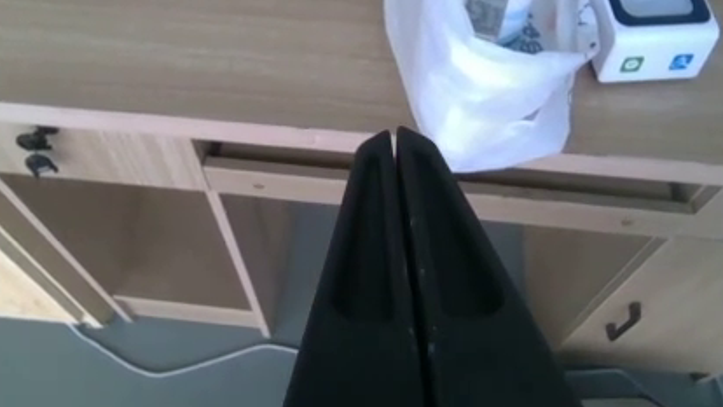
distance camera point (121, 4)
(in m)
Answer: 0.571 meters, roughly.
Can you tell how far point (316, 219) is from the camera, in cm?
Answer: Depth: 131.3 centimeters.
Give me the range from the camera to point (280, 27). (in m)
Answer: 0.565 meters, roughly.
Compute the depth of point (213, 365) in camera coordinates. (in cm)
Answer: 114.3 centimeters.
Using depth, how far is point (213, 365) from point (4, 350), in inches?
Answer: Close to 17.1 inches.
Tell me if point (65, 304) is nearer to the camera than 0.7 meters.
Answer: No
